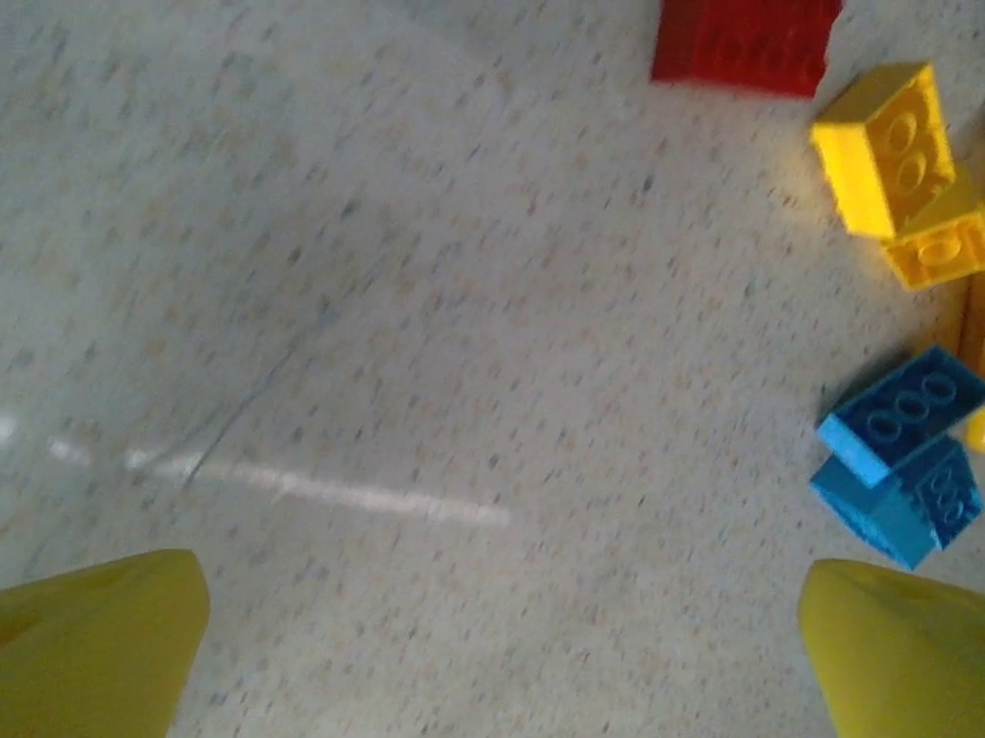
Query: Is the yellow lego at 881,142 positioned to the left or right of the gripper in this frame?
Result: right
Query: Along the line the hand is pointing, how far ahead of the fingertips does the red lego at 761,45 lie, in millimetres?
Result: 125
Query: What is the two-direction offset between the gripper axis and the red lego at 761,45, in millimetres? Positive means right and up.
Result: +72, +78
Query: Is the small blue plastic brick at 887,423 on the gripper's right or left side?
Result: right
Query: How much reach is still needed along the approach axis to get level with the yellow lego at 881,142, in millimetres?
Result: 141
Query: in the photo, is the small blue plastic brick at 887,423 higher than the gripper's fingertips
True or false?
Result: True
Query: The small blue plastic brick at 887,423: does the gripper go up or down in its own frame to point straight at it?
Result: down
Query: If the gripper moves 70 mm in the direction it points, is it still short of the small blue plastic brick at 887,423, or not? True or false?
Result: True
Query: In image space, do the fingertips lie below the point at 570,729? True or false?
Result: False
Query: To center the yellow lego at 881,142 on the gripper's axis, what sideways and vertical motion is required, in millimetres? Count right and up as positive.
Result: +123, +51
